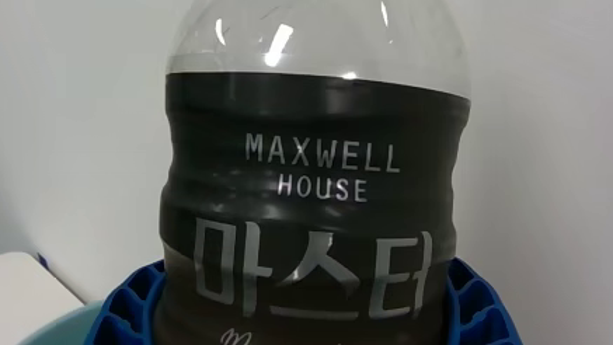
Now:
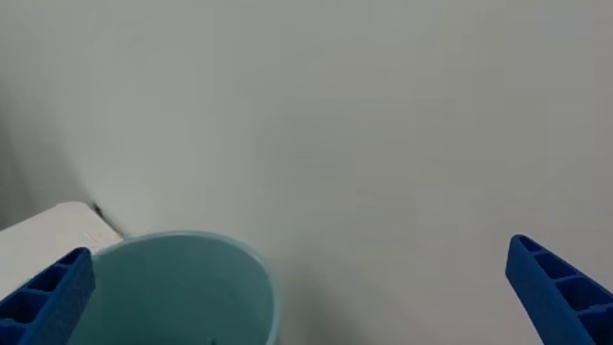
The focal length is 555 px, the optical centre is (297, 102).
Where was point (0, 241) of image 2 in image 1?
out of view
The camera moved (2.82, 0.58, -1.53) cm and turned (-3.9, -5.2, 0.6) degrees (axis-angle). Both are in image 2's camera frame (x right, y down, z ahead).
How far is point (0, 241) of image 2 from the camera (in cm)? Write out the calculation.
Match in image 1: out of view, so can't triangulate
Depth ≈ 78.0 cm
